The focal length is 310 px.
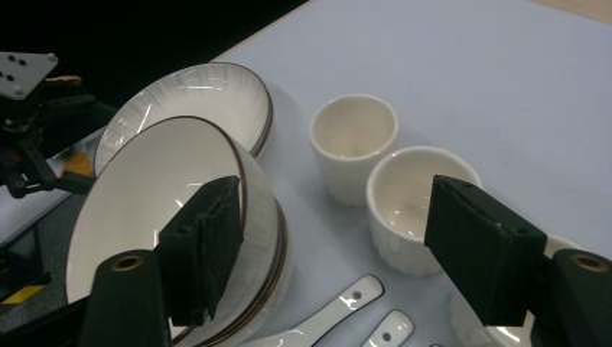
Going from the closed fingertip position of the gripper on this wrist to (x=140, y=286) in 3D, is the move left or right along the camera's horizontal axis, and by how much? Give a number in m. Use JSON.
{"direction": "left", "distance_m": 0.040}

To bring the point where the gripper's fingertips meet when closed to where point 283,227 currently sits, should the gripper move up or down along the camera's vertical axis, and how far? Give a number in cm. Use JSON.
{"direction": "down", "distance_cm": 2.5}

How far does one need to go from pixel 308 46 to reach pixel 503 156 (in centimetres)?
25.6

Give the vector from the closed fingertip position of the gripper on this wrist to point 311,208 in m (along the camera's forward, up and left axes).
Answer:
(0.154, -0.023, 0.004)

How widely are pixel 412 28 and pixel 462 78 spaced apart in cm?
10.3

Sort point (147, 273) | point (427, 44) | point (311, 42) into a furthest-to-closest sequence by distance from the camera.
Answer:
point (311, 42) → point (427, 44) → point (147, 273)

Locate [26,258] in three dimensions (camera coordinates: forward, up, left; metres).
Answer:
(1.182, -0.320, 1.058)

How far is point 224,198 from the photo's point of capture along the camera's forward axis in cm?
8.7

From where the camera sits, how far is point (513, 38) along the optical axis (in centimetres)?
32.4

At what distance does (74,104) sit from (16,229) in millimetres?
1306

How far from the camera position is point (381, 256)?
0.22 meters

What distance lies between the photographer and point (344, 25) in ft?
1.32

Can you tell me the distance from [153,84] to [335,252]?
276mm

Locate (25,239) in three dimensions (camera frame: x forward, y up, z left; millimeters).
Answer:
(1238, -260, 1113)

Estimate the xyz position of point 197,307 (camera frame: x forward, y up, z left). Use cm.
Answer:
(7.1, -3.0, 2.5)

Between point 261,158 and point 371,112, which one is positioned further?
point 261,158

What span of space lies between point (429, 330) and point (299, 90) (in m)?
0.26

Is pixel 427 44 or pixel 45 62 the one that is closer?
pixel 45 62

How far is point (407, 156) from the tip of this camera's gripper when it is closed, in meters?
0.10

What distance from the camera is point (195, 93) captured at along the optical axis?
1.178 ft

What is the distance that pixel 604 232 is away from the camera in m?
0.21

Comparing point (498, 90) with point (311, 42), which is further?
point (311, 42)

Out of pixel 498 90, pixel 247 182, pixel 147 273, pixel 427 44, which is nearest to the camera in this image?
pixel 147 273

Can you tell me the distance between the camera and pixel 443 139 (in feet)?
0.90

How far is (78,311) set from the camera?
61 millimetres

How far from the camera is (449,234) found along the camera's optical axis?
89mm

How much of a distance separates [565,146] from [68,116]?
1.581ft
